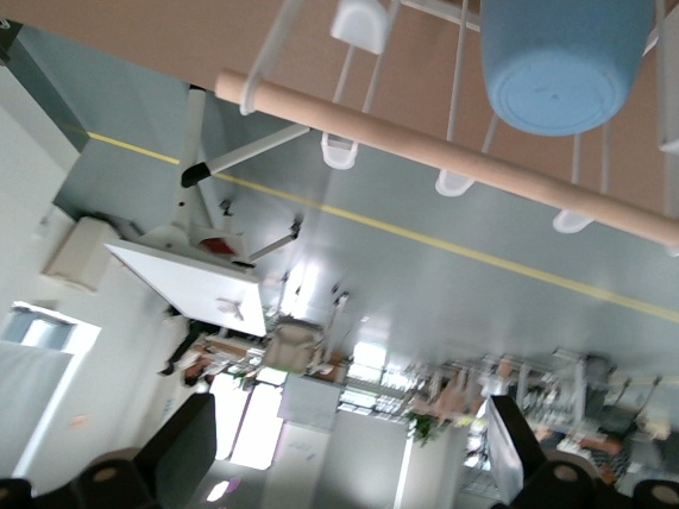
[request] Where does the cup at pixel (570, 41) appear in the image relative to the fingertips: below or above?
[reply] above
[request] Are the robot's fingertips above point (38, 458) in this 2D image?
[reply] yes
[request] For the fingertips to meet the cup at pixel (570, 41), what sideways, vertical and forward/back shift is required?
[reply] 7.9 centimetres to the right, 13.1 centimetres up, 1.7 centimetres forward
